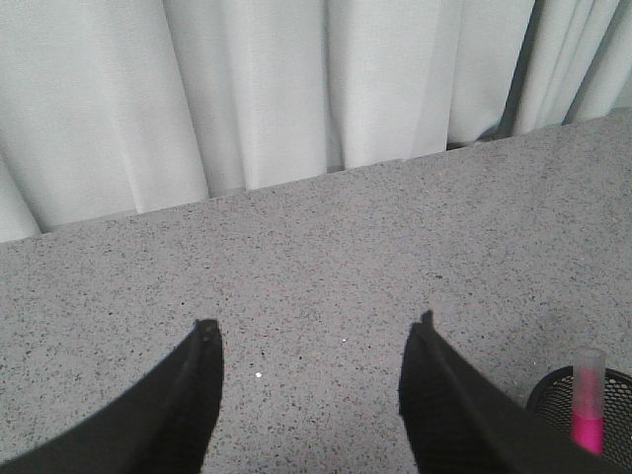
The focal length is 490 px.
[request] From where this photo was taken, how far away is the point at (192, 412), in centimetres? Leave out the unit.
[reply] 8.4
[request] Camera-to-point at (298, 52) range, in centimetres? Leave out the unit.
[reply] 42.5
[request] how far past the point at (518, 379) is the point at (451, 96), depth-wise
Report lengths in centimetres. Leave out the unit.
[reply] 19.3
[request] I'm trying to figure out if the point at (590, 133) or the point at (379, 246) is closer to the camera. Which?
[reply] point at (379, 246)
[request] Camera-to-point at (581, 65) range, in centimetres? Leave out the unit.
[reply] 60.2
